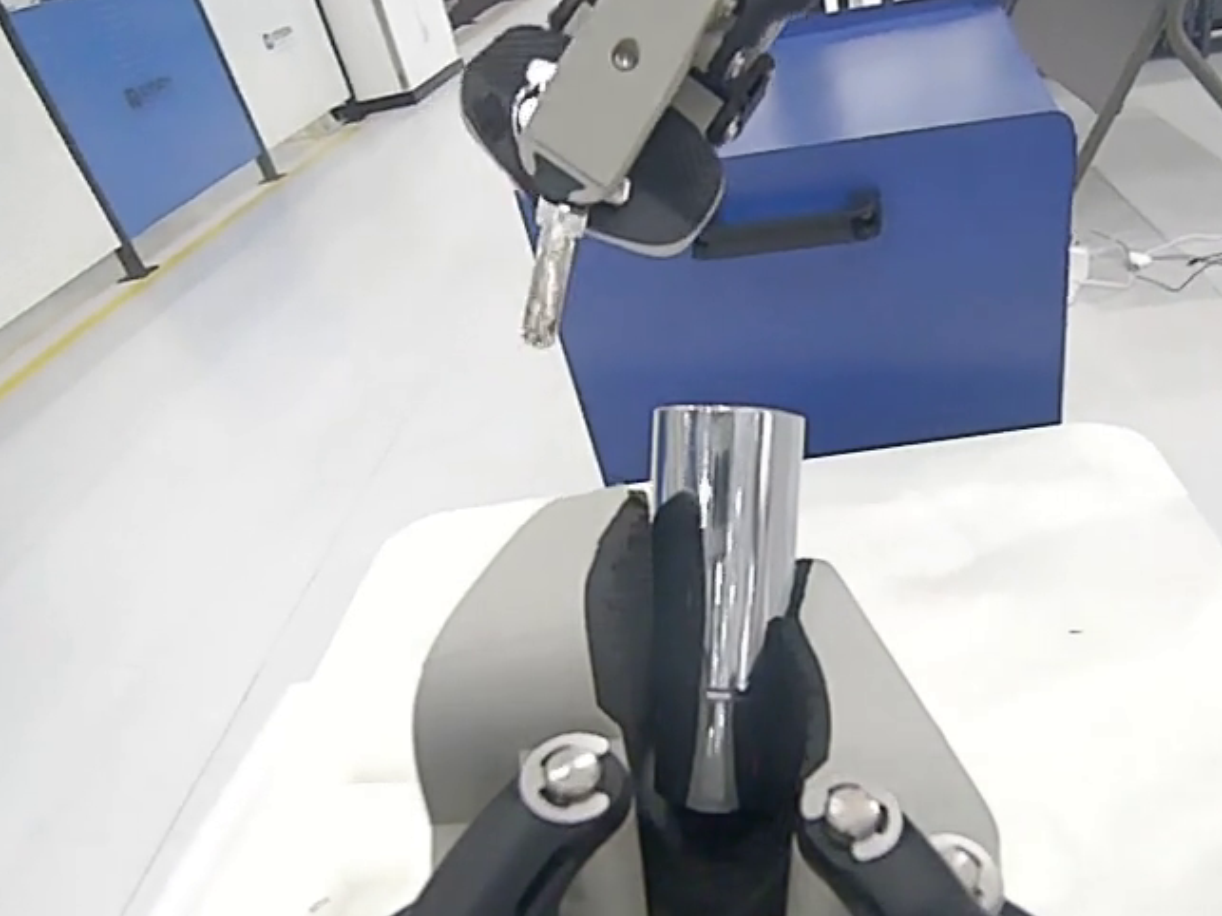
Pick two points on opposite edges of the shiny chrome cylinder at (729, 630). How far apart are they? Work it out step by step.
True size ≈ 5.1 cm
Opposite edges: (729, 405), (729, 808)
Size in pixels = 808 - 405 = 403 px
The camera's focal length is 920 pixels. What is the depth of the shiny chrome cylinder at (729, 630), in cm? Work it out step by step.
Distance = focal length × true size / size in pixels = 920 × 5.1 / 403 = 11.6 cm
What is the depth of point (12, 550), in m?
2.15
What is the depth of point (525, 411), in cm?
220.2
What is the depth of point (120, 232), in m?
3.93
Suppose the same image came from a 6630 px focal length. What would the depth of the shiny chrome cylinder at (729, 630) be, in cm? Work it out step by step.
Distance = focal length × true size / size in pixels = 6630 × 5.1 / 403 = 83.9 cm
